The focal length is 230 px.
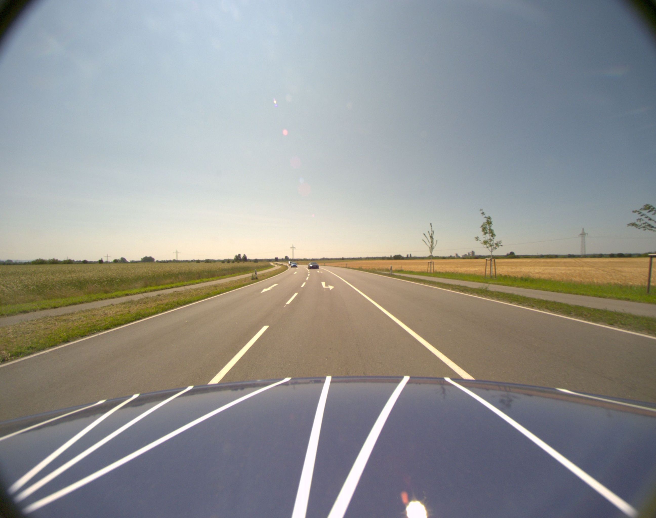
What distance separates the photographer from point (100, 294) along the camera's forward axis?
14525 millimetres

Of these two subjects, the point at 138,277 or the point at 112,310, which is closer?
the point at 112,310

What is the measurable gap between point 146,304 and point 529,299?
55.4ft

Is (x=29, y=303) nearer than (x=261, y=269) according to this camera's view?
Yes

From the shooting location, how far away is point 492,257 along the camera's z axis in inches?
771

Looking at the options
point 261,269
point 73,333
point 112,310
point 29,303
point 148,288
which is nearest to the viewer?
point 73,333

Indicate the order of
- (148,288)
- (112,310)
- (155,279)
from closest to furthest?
(112,310) < (148,288) < (155,279)

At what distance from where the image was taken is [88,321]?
778cm

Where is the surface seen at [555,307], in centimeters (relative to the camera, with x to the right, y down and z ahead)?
(720, 148, 734)

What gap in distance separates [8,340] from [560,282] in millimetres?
27704

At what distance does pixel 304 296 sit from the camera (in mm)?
11283

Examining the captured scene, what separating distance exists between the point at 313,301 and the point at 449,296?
5846 millimetres

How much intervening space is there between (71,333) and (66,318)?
118 inches

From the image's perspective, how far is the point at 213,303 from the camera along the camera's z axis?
1027 cm

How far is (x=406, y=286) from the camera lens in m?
14.2

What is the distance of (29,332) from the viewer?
661cm

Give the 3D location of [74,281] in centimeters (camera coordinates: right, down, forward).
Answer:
(-1567, 123, 1414)

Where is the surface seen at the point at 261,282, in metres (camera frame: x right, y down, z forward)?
(-6.04, 1.84, 20.56)

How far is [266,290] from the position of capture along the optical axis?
1401 cm

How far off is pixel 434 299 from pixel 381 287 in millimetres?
4734

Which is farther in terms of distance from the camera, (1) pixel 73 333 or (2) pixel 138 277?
(2) pixel 138 277

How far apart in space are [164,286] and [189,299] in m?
9.91

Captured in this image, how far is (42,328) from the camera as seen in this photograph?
273 inches
